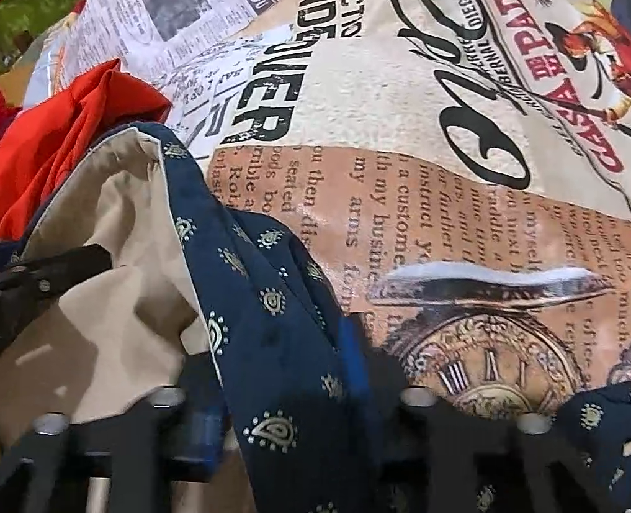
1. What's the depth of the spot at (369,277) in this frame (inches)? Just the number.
6.6
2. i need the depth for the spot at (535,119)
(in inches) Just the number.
8.2
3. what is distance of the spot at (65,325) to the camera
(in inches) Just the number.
5.5
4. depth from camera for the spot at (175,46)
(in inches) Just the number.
14.8
